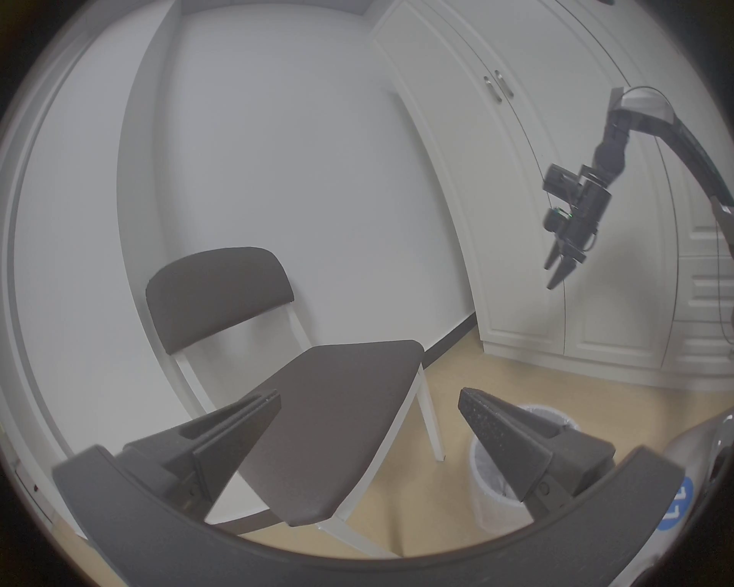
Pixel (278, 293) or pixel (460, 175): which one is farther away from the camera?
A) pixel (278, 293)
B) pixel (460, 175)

B) pixel (460, 175)

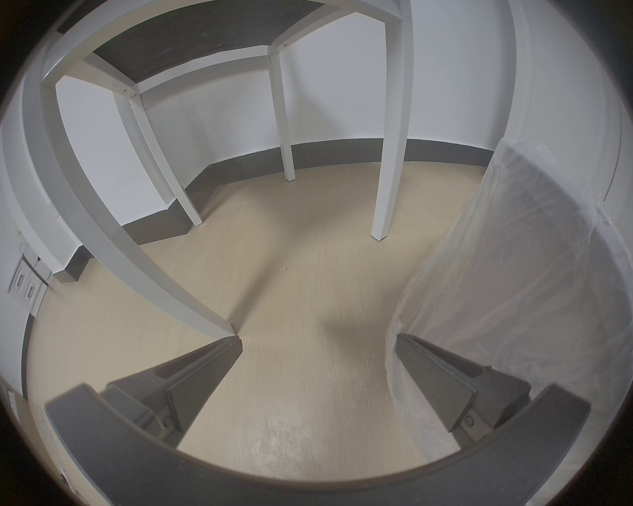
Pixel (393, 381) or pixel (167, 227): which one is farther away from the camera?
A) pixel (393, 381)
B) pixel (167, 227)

B) pixel (167, 227)

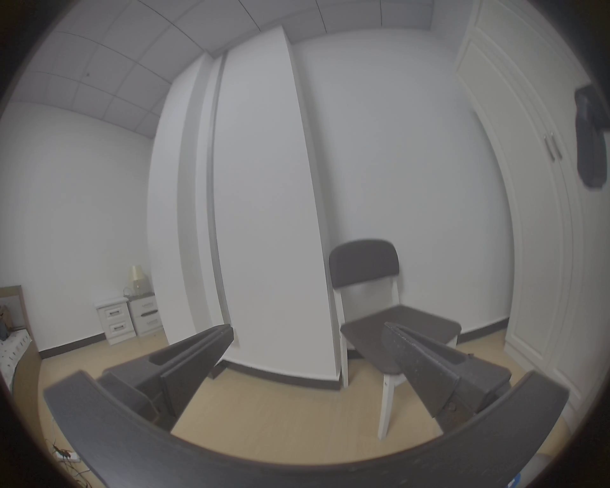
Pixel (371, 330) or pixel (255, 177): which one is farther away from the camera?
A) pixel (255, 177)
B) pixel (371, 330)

A) pixel (255, 177)

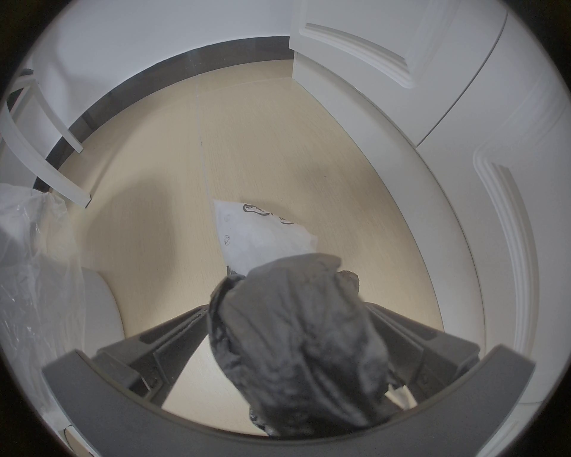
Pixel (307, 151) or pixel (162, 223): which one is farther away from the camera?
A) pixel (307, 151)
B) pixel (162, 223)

A) pixel (307, 151)

